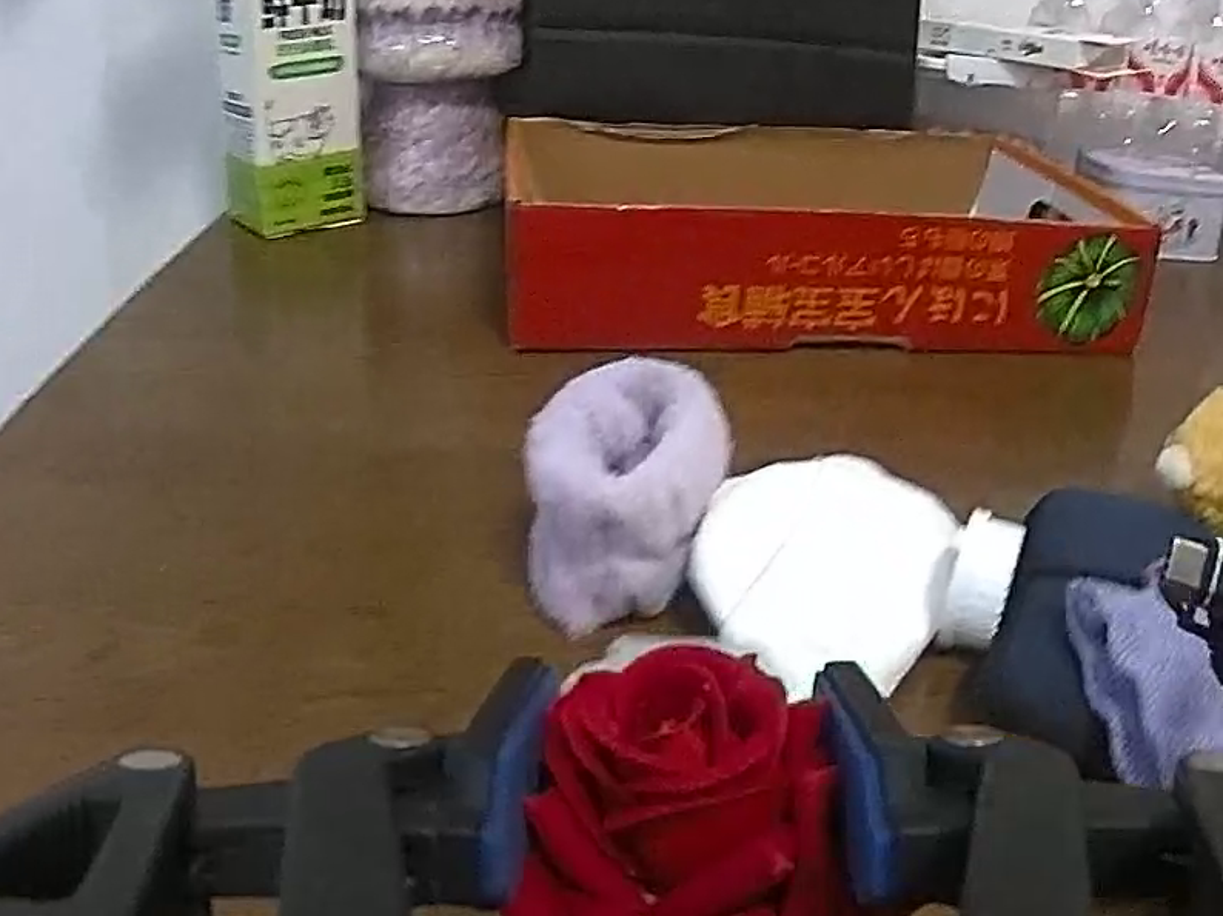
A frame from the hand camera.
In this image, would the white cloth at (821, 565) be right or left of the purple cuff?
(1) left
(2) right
(2) right
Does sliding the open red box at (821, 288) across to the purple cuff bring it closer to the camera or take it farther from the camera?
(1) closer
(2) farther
(1) closer
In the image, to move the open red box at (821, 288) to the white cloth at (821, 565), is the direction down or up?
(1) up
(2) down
(2) down
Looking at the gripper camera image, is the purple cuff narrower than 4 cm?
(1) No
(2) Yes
(1) No
